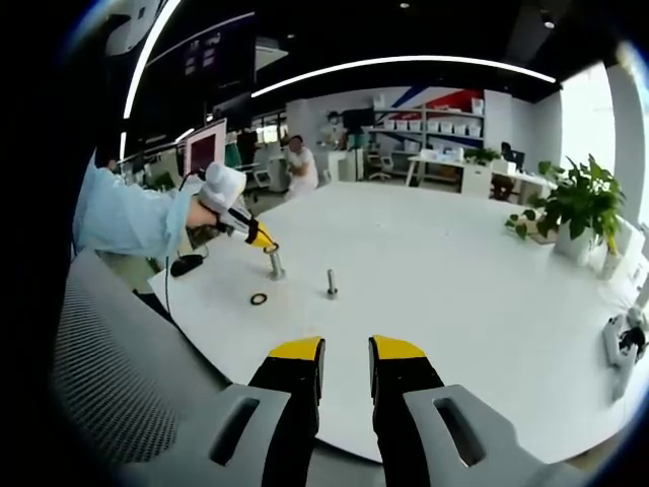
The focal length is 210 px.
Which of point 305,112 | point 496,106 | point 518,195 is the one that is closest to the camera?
point 518,195

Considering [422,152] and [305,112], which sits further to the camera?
[305,112]

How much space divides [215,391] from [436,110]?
5.761 metres

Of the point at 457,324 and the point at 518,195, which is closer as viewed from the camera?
the point at 457,324

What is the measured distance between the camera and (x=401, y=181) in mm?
4475

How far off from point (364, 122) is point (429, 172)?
6.244ft

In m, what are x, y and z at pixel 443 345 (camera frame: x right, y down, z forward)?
(0.160, 0.158, 0.271)

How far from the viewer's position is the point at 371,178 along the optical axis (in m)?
4.749

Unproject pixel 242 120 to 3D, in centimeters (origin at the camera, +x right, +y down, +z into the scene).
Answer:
(-87.7, -111.5, 158.7)

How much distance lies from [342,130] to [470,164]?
10.393ft

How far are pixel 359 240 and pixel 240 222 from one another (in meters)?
0.331

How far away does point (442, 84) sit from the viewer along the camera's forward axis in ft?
12.429

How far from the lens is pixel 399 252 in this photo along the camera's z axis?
1.728 ft

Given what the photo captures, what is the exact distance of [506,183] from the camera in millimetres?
2843

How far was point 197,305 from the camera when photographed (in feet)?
1.217

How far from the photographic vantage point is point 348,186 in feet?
3.983

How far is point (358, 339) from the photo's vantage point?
30.4cm

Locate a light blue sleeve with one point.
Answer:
(127, 219)
